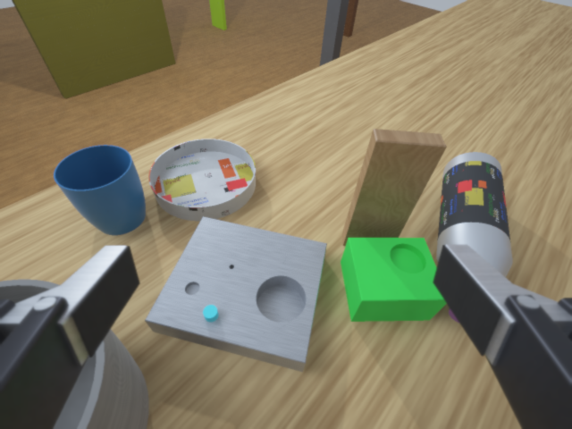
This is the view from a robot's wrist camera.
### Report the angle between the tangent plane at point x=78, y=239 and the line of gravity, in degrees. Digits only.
90

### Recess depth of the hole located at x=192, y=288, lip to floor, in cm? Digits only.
0.4

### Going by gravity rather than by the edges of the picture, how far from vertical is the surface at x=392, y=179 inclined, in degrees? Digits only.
0

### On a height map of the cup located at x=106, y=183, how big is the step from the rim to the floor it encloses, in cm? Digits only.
5.9

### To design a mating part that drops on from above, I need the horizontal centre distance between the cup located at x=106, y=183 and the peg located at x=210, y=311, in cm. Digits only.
14.5

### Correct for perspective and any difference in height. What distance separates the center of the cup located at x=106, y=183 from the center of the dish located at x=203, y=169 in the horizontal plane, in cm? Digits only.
8.6

